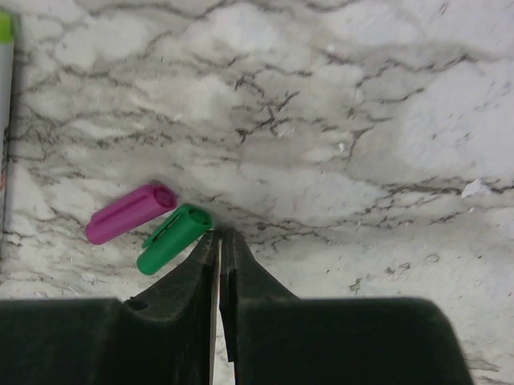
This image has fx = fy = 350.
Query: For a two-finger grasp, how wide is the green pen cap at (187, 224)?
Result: 0.014 meters
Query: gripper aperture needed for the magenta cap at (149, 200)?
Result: 0.013 meters
